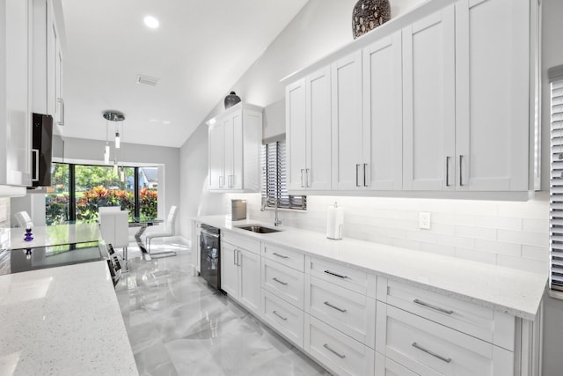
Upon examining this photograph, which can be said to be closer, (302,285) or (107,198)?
(302,285)

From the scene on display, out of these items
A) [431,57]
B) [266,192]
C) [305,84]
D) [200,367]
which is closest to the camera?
[431,57]

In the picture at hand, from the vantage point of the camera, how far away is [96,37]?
11.1 ft

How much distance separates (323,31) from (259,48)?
1209 mm

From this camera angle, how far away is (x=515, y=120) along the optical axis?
1334mm

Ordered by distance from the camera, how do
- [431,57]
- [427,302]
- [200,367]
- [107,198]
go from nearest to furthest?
[427,302] < [431,57] < [200,367] < [107,198]

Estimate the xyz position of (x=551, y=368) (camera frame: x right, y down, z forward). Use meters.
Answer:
(1.49, 0.99, 1.48)

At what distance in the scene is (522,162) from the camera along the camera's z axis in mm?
1314

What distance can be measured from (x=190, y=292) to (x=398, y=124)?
3.14 metres

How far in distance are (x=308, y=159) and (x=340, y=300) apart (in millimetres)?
1257

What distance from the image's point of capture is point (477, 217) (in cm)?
175

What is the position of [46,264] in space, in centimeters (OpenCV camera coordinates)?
(-155, 51, 177)

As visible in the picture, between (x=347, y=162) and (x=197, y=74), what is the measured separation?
10.6 feet

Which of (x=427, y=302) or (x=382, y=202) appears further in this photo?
(x=382, y=202)

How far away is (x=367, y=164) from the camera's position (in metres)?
2.02

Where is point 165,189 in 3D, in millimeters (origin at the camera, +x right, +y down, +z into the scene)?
(-2968, 45, 6891)

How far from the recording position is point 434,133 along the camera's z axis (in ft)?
5.37

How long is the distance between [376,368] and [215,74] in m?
4.30

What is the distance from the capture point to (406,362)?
1.48 m

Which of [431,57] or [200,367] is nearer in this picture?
[431,57]

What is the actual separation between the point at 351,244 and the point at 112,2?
361 centimetres

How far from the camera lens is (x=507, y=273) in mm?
1537

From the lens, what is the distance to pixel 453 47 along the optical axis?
1.54 m
